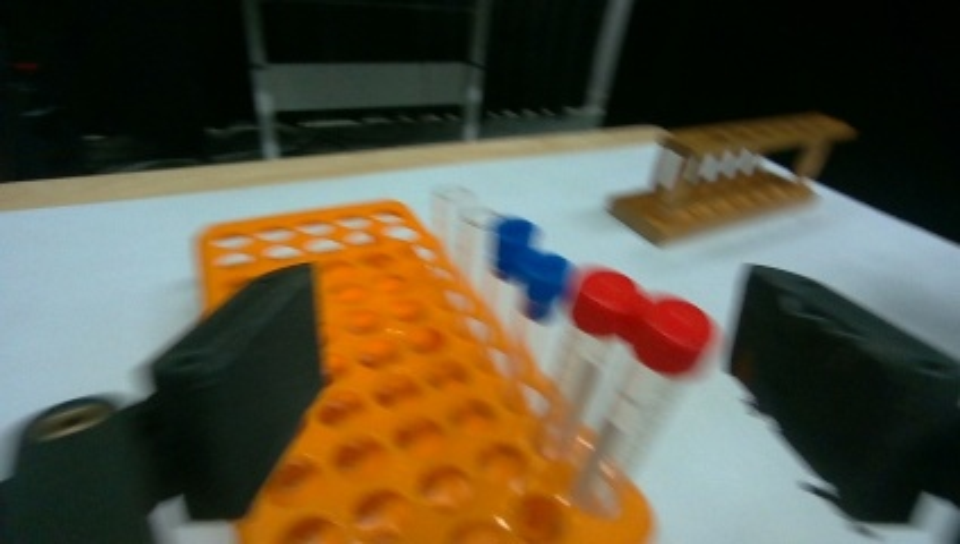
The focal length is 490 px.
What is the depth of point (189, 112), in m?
1.468
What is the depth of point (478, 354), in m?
0.217
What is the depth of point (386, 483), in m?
0.162
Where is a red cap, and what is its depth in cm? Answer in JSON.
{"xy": [671, 327], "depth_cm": 12.1}
